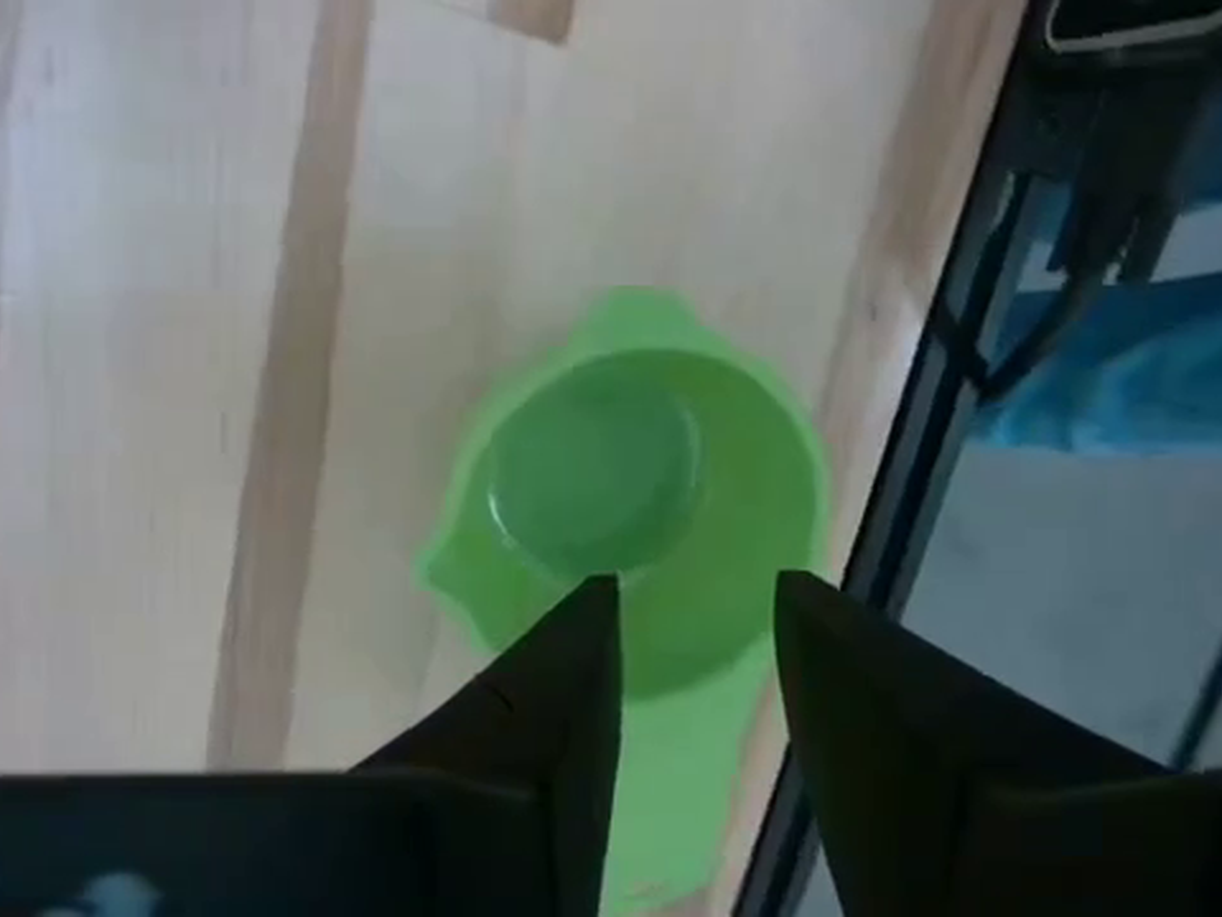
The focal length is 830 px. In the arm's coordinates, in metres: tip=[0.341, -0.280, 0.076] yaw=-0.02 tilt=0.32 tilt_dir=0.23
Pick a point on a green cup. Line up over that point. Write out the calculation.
Green cup: at (627, 497)
Where the gripper would land: (561, 466)
Gap right in the image: about 0.015 m
Gap up in the image: about -0.009 m
Image right, in the arm's axes = (cos(yaw), sin(yaw)) = (cos(-0.02), sin(-0.02)) = (1.000, -0.020)
Image up, in the arm's axes = (-sin(yaw), cos(yaw)) = (0.020, 1.000)
Move = gap right * image right + gap up * image up = 0.015 * (1.000, -0.020) + (-0.009) * (0.020, 1.000) = (0.015, -0.009) m
Goal = tip + move = (0.341, -0.280) + (0.015, -0.009) = (0.356, -0.289) m
Length of the move = sqrt(0.015^2 + (-0.009)^2) = 0.017 m
Lined up before moving (within 0.02 m)? 0.017 < 0.02, so yes
